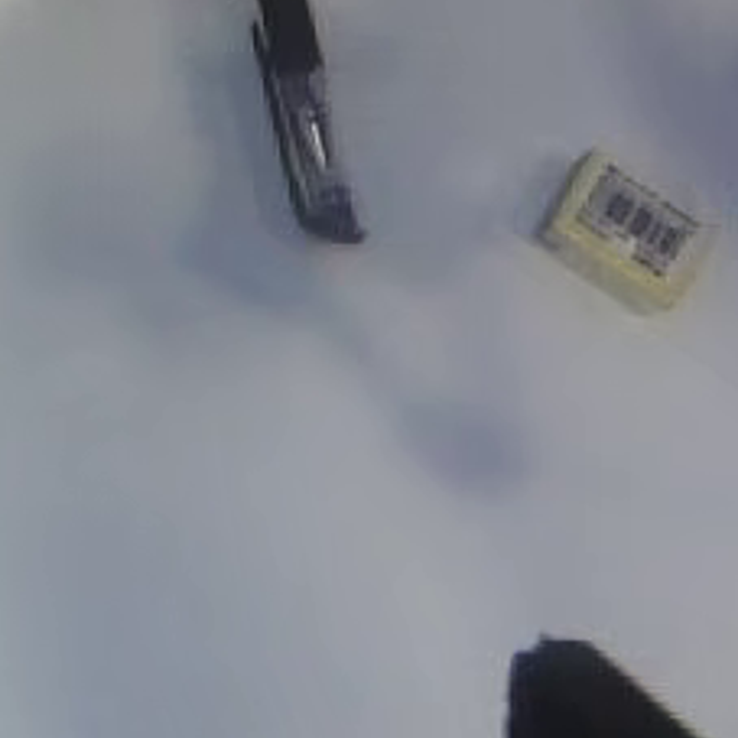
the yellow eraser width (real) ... 2.3cm
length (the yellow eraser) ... 3.3cm
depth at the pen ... 34.0cm
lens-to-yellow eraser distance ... 34.3cm
